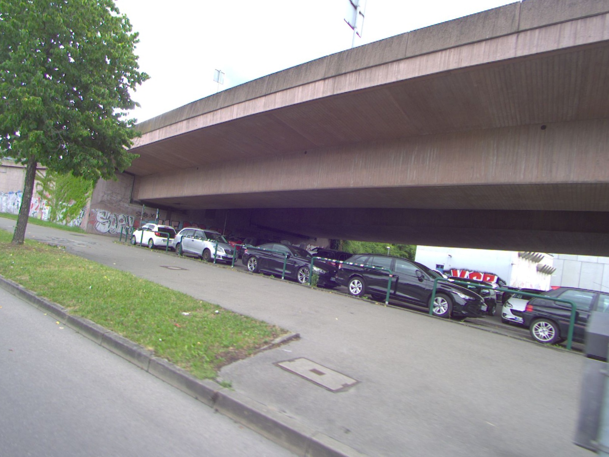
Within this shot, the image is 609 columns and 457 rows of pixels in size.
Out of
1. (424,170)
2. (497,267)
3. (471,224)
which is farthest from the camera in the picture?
(497,267)

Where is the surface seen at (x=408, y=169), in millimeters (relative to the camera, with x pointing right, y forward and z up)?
(4260, 15705, 2332)

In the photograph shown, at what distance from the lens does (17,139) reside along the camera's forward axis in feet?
33.8

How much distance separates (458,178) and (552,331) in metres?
6.97

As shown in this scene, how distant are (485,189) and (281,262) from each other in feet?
26.6

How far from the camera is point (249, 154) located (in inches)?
842

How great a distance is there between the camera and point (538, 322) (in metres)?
8.92

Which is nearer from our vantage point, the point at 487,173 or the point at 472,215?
the point at 487,173

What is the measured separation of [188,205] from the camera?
1242 inches

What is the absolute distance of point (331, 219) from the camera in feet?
105

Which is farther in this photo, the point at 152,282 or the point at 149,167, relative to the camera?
the point at 149,167

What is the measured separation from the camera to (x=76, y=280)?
275 inches

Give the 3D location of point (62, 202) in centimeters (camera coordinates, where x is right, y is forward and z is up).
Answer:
(-2277, 3429, 234)

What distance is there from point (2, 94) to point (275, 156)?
43.3 feet

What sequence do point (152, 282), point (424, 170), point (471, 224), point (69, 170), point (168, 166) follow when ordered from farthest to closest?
point (168, 166), point (471, 224), point (424, 170), point (69, 170), point (152, 282)

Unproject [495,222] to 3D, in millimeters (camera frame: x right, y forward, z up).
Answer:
(11708, 23709, 324)

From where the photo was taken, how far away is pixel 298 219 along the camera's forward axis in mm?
34987

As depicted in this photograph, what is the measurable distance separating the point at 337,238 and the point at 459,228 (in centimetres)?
1940

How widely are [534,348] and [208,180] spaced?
2102 cm

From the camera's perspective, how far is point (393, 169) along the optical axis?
16.1m

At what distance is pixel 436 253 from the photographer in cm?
5109

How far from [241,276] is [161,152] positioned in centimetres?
1472

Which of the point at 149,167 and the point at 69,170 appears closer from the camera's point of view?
the point at 69,170
